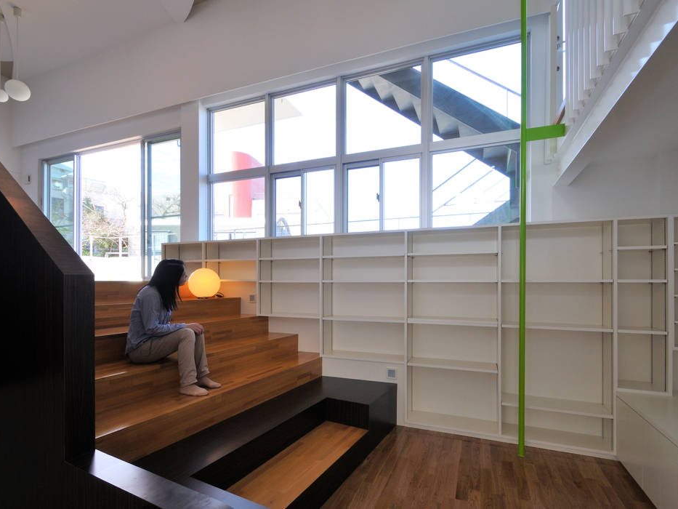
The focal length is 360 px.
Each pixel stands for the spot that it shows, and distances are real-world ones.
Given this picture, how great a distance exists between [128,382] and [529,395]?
3196 millimetres

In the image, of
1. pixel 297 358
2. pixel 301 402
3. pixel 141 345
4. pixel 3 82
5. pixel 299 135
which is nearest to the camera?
pixel 141 345

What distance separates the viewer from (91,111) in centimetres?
589

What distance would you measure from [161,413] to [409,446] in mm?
1948

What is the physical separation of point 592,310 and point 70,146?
798cm

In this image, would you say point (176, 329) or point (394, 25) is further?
point (394, 25)

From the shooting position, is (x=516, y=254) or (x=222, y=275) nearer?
(x=516, y=254)

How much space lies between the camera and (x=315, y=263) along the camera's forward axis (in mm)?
4261

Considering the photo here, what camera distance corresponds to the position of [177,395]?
2471 mm

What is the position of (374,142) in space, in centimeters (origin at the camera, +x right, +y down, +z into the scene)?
(42, -132, 430)

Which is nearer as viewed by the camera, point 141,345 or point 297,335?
point 141,345

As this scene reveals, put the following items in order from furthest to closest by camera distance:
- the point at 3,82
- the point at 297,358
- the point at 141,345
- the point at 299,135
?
1. the point at 3,82
2. the point at 299,135
3. the point at 297,358
4. the point at 141,345

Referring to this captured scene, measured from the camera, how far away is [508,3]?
3.46 m

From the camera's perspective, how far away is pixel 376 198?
4288mm

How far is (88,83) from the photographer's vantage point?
5.95m

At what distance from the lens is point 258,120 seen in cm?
503

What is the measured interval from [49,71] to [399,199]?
22.0ft

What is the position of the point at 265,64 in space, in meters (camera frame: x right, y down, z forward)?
(-0.91, -2.35, 4.52)

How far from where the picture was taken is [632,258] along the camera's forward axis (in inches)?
119

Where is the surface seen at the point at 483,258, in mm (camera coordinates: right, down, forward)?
(1383, 39, 3467)

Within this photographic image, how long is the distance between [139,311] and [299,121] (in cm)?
318

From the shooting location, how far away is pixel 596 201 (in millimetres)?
3222

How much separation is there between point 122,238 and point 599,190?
657 centimetres
